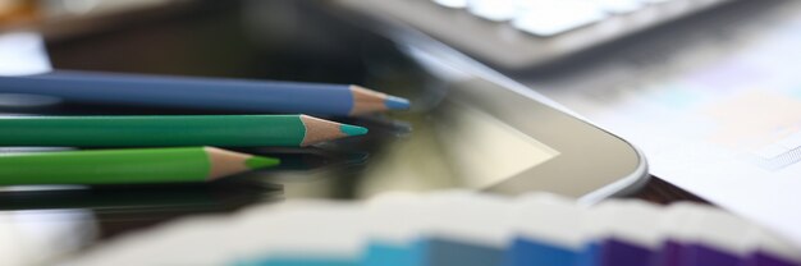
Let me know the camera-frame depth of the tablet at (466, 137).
Approx. 30.8cm
